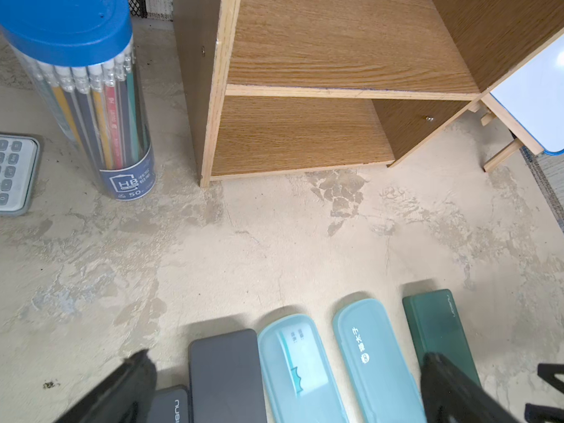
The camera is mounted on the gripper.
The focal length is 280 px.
how far ahead of the gripper tips is the light blue case at pixel (388, 394) along its axis 0.136 m
From the hand camera, give the light blue case at pixel (388, 394)'s vertical offset from the gripper centerline. down by 0.240 m
Work out how far left or right the light blue case at pixel (388, 394) is from the claw. right by 0.113 m
gripper has to go left to reach the green case at pixel (432, 313)? Return a boolean. false
By how much should the gripper move forward to bring its tips level with the green case at pixel (432, 313)? 0.212 m
